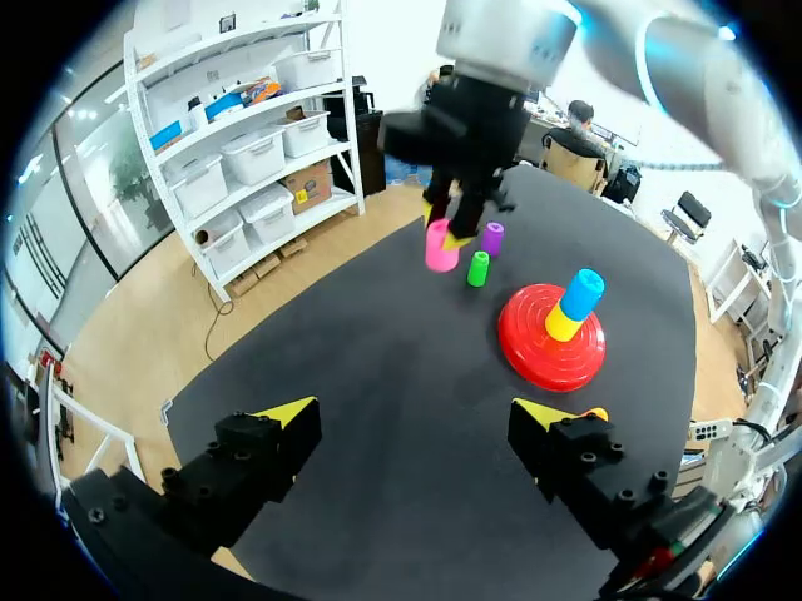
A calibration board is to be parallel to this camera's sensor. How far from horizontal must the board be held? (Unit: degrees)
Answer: 39 degrees
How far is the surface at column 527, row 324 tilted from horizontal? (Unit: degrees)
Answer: 4 degrees
